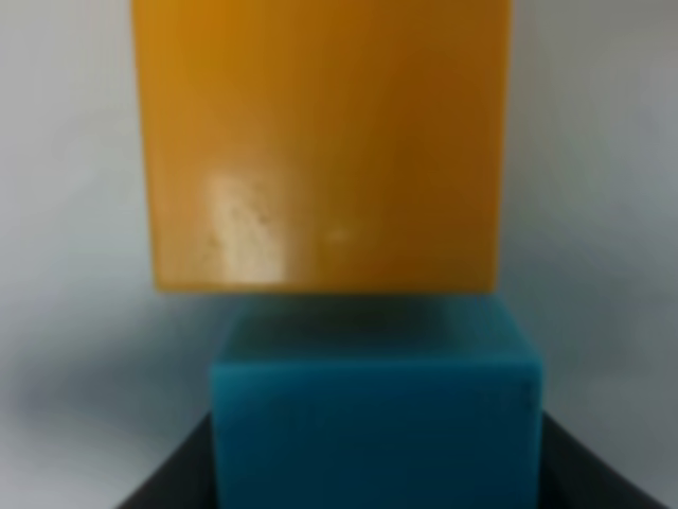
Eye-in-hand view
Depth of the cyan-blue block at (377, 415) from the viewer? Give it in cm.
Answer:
8.1
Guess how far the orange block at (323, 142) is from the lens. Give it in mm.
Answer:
73
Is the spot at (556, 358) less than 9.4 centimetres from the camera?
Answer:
No
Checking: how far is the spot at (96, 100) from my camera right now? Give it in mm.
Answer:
108
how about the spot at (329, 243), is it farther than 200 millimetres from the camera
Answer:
No
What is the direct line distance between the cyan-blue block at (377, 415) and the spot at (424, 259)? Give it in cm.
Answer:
2.1
